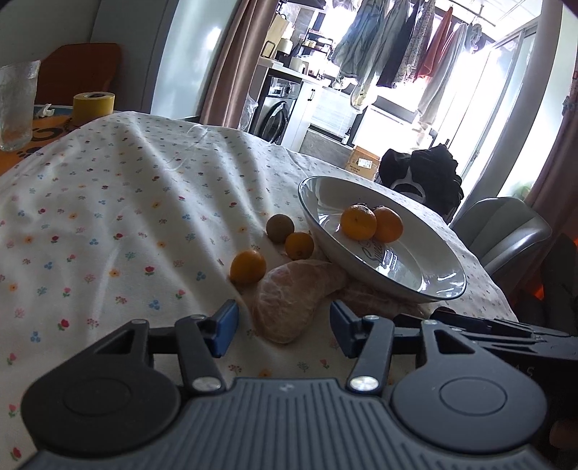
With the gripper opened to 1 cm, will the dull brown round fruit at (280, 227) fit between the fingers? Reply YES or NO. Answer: NO.
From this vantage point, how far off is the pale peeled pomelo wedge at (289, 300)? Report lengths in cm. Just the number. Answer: 17.0
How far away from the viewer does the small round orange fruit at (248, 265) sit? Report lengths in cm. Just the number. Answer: 18.4
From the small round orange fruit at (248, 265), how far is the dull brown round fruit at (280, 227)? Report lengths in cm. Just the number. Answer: 6.5
